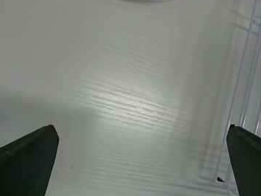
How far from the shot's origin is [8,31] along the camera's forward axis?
0.267 metres

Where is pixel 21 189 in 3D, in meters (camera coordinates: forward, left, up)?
(0.115, 0.042, -0.036)

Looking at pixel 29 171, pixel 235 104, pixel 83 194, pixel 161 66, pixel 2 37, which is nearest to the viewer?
pixel 29 171

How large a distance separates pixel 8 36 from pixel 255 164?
23.8 centimetres

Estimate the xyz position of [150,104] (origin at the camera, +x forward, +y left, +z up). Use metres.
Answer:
(0.309, -0.021, -0.006)

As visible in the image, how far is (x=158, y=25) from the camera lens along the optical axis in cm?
31.2

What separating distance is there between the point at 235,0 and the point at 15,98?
0.273m

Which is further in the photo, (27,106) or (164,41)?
(164,41)

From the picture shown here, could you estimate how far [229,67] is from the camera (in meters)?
0.342

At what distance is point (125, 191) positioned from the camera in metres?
0.300

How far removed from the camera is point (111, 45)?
0.970 feet

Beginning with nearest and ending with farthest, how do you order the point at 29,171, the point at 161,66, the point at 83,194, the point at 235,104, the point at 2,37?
1. the point at 29,171
2. the point at 2,37
3. the point at 83,194
4. the point at 161,66
5. the point at 235,104

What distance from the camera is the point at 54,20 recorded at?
0.279 meters

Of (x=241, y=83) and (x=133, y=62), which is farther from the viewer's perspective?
(x=241, y=83)

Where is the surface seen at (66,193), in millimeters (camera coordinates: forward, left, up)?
(283, 61, -92)

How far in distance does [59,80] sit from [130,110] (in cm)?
7.7

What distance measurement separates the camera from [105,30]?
29.4cm

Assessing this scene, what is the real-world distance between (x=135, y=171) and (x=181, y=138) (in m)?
0.063

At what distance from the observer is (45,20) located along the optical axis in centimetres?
27.7

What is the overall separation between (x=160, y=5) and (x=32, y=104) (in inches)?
6.59

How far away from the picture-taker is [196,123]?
0.328m

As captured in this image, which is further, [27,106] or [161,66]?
[161,66]
